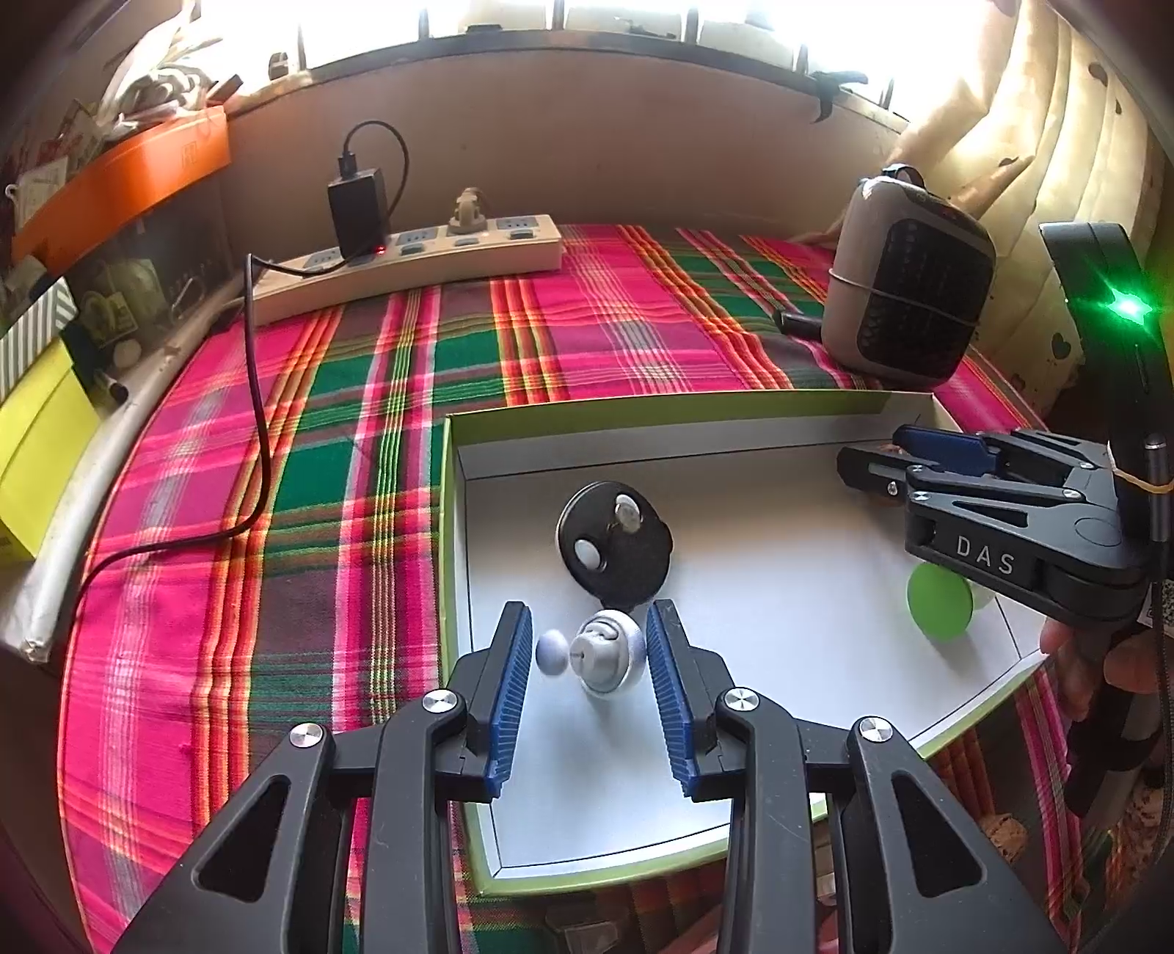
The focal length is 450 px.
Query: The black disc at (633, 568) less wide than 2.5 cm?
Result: no
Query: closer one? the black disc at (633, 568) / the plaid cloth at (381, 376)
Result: the black disc
